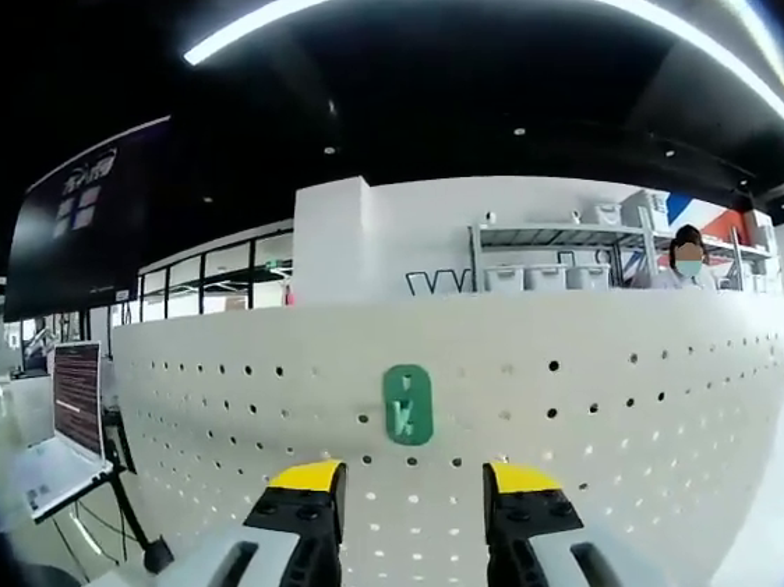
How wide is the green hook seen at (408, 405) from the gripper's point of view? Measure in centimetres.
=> 2.4 cm
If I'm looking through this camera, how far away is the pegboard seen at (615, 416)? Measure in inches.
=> 5.2 in
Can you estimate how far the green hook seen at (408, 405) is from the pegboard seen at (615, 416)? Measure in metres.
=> 0.119 m
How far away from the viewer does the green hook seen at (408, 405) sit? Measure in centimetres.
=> 14.9 cm
